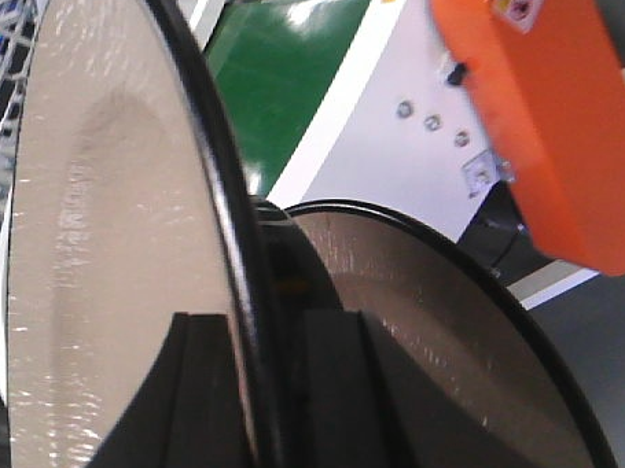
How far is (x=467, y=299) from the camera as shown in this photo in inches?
12.52

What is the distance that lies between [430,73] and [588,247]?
9.24 inches

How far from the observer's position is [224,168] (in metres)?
0.12

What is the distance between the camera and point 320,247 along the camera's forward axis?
0.34m

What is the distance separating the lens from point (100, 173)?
21.8 cm

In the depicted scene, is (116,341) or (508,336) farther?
(508,336)

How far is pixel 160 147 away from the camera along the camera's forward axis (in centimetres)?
18.1

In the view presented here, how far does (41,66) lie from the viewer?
22.5 cm

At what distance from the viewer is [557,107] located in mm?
649

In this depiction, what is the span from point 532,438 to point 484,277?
0.228 ft

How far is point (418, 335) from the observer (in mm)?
318

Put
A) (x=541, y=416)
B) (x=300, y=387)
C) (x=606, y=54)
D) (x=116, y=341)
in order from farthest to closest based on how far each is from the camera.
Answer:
(x=606, y=54) → (x=541, y=416) → (x=116, y=341) → (x=300, y=387)

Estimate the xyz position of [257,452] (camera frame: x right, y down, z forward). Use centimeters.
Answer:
(-0.7, 2.8, 9.0)

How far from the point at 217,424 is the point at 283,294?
0.03 m

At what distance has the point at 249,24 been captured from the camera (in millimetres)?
1044

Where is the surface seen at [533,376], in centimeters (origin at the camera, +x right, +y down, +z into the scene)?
(9.2, 6.0, 30.0)

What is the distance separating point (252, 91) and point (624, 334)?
30.63 inches

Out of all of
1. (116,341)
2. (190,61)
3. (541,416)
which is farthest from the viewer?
(541,416)

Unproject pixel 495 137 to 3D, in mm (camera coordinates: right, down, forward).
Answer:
(185, -98, 699)

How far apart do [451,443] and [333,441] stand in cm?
1.4

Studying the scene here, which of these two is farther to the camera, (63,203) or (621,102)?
(621,102)

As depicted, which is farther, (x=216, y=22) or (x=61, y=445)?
(x=216, y=22)

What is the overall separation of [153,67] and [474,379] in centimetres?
21.0
